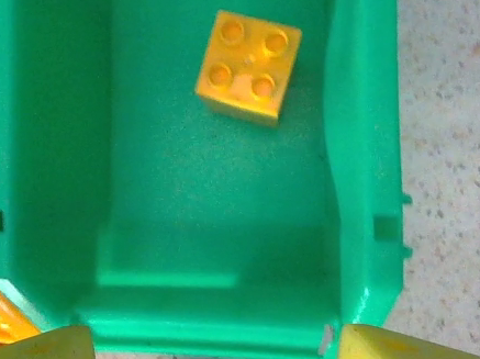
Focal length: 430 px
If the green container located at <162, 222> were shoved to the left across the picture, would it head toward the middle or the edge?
the edge
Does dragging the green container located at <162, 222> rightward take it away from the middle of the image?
no
